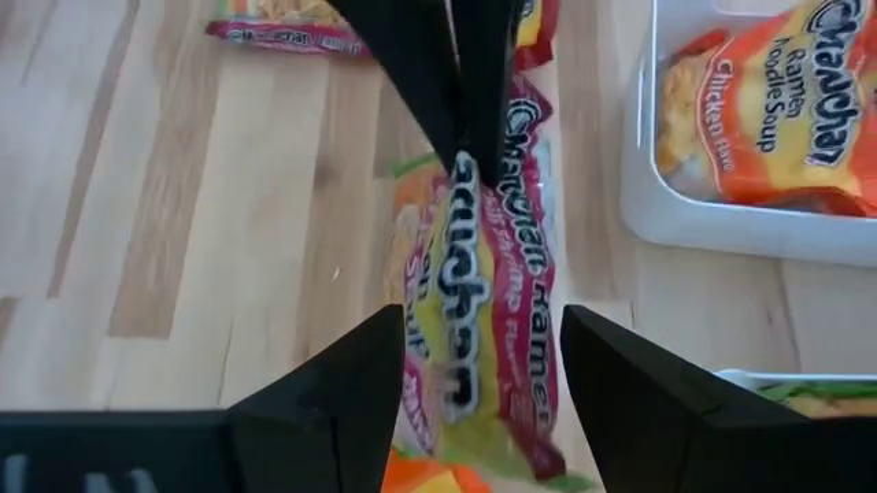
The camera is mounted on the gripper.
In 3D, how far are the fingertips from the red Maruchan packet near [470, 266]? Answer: The gap is 1.5 cm.
